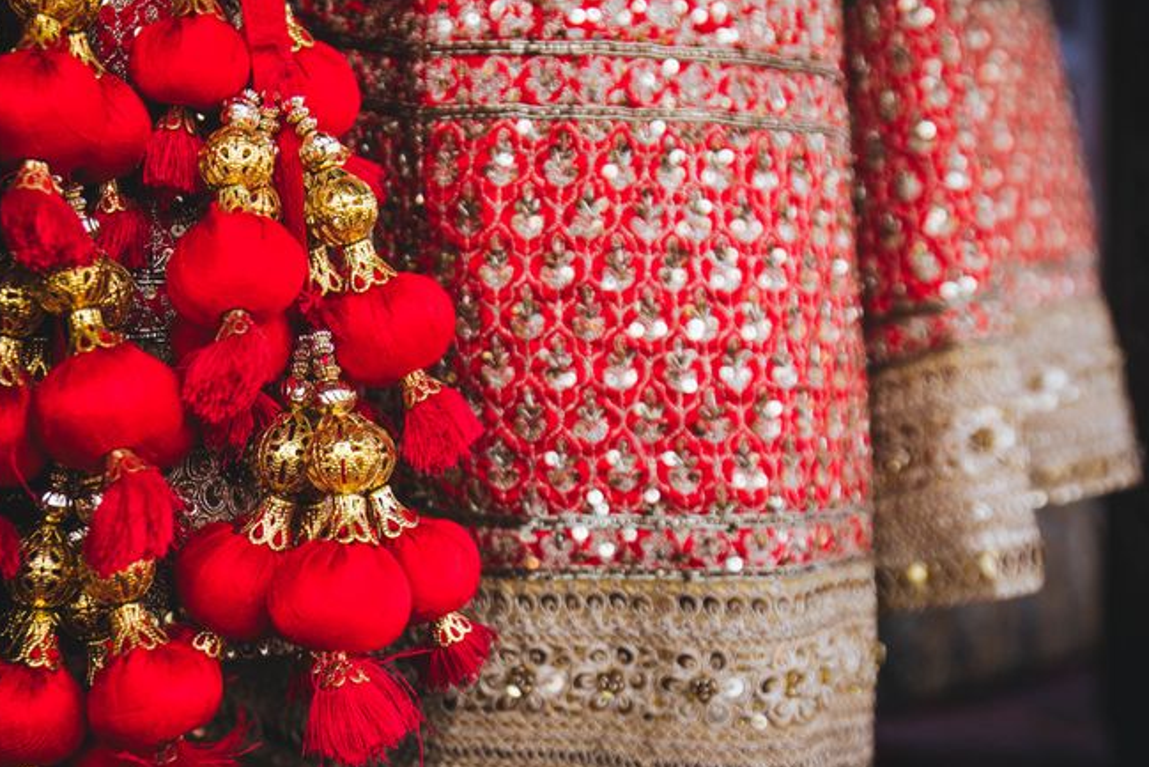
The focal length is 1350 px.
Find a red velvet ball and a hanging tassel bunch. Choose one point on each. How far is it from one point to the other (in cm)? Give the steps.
Red velvet ball: pixel (107, 404), depth ≈ 28.5 cm
Hanging tassel bunch: pixel (82, 464), depth ≈ 29.4 cm
Difference in the image plane ≈ 1.5 cm
Depth difference = 29.4 - 28.5 = 0.9 cm
Distance = √(difference in the image plane² + depth difference²) = √(1.5² + 0.9²) = 1.7 cm
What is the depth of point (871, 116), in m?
0.377
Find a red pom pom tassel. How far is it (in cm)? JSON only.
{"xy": [356, 711], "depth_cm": 29.5}
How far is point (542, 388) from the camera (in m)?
0.322
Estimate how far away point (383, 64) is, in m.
0.338
